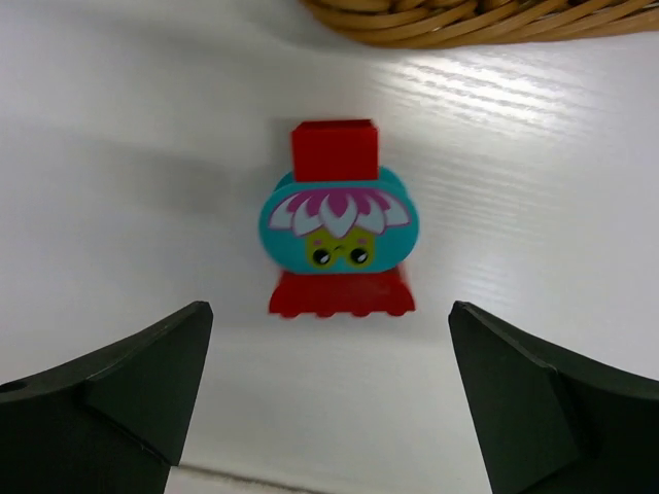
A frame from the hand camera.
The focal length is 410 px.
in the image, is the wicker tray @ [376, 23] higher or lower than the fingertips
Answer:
higher
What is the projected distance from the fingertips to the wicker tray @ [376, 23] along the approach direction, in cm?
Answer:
3.0cm
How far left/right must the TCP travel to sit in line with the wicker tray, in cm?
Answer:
right 1.3cm
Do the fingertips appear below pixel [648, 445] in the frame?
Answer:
no
